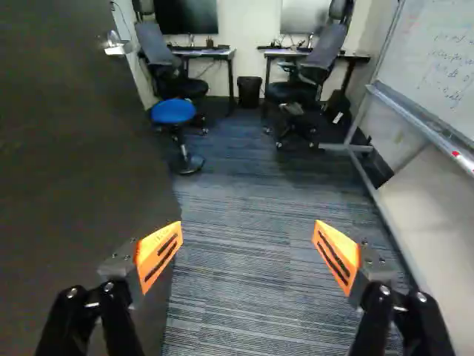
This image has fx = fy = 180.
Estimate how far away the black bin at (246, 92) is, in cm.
273.6
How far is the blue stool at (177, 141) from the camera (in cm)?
143.3
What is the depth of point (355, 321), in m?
0.84
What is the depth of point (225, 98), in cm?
301.4
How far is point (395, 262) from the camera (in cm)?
104.7
